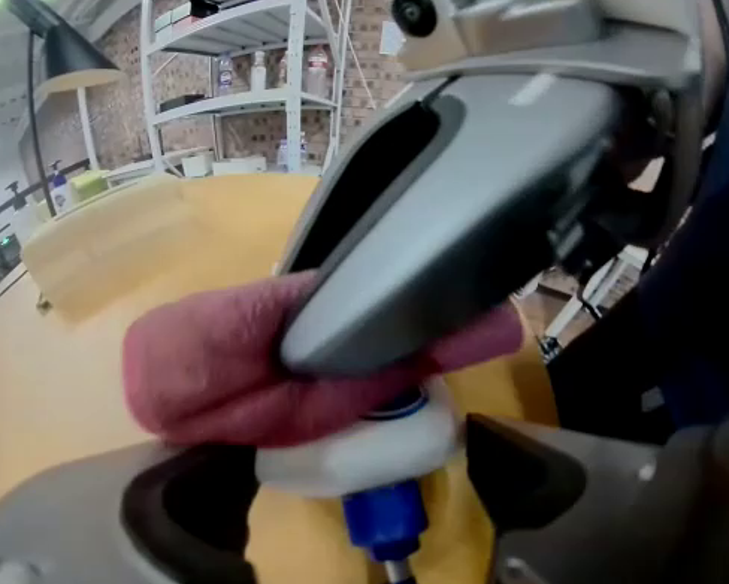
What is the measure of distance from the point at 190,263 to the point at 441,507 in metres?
0.308

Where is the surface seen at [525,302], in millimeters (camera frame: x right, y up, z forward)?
(1130, -58, 1398)

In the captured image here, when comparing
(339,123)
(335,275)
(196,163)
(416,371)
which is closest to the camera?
(335,275)

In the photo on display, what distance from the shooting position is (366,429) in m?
0.070

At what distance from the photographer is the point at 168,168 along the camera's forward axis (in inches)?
40.89

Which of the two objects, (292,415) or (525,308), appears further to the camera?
(525,308)

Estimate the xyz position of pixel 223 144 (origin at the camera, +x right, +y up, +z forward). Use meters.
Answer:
(-1.044, 1.138, 1.367)

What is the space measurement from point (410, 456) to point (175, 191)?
1.232 feet

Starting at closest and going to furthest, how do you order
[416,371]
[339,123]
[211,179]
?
1. [416,371]
2. [211,179]
3. [339,123]

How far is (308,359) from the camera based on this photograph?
6.4 centimetres

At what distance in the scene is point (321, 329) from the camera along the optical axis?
0.060 metres

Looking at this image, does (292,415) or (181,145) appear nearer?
(292,415)

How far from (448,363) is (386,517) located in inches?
2.67

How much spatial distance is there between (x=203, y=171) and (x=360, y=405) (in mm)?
1525

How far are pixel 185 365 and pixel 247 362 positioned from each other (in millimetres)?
19

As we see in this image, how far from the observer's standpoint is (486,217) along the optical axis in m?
0.041

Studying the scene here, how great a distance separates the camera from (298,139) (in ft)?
2.706

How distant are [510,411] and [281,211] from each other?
390 millimetres

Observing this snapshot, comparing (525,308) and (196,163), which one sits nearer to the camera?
(196,163)

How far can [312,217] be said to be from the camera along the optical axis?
0.093m

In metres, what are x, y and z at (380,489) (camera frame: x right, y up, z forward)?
(0.006, -0.072, 0.065)

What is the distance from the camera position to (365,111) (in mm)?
1161

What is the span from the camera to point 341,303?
57 millimetres
